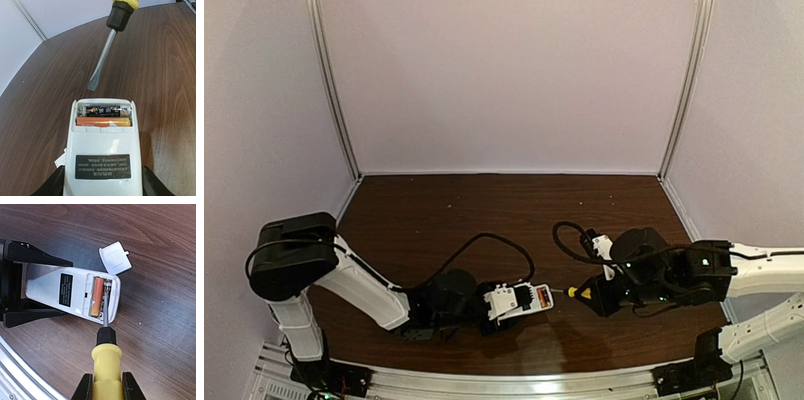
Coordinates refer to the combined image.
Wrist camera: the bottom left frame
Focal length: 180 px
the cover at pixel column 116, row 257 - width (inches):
1.6
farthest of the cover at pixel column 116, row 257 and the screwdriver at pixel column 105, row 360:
cover
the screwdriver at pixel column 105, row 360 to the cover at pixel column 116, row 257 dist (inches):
7.6
